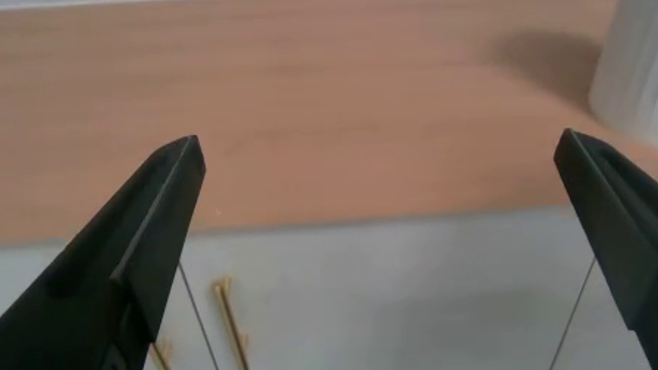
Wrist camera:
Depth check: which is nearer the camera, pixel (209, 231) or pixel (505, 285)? pixel (209, 231)
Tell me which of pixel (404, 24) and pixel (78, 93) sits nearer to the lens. pixel (78, 93)
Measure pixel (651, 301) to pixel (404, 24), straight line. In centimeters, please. 62.9
